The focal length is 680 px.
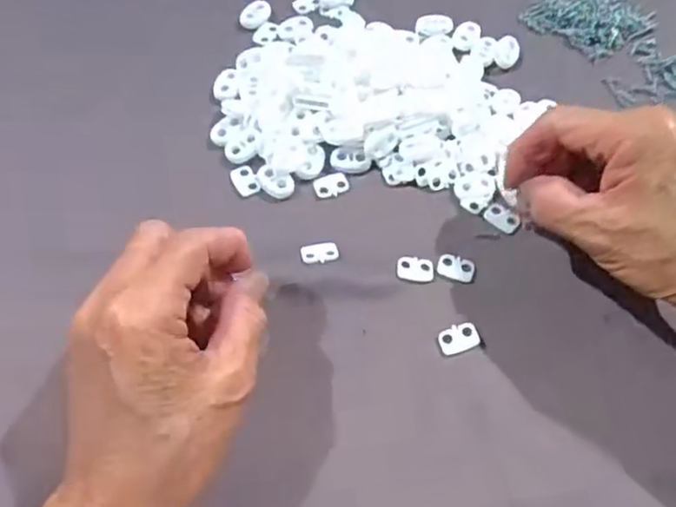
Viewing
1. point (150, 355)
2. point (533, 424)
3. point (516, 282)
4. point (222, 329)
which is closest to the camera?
point (150, 355)

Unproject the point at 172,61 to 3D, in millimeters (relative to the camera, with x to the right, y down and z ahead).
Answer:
(-178, -206, 728)

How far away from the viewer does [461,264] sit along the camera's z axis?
35.0cm

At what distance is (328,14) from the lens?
43.0 centimetres

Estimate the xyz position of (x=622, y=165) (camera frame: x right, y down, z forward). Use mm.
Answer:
(120, -37, 287)

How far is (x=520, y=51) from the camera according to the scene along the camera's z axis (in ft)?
1.38

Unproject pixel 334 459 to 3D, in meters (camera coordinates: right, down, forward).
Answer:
(-0.002, 0.093, 0.305)

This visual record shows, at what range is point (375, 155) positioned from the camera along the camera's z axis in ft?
1.22

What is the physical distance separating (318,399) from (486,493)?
85mm

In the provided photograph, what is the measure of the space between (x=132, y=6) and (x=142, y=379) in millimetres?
555

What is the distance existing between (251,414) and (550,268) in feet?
0.55

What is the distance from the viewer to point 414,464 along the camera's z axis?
0.31m

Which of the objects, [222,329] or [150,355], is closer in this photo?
[150,355]

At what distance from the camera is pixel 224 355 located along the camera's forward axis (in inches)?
10.59

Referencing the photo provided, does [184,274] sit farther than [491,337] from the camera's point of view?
No

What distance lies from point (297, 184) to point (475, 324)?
0.395 feet

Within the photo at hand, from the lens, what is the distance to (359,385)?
1.047 feet

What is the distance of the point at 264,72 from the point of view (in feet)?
1.29

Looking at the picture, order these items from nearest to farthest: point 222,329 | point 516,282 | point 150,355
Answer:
1. point 150,355
2. point 222,329
3. point 516,282

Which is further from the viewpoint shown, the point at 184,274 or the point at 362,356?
the point at 362,356

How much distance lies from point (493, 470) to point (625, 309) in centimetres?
10.7

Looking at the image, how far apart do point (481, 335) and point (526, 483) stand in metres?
0.07

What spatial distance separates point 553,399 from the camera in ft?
1.04
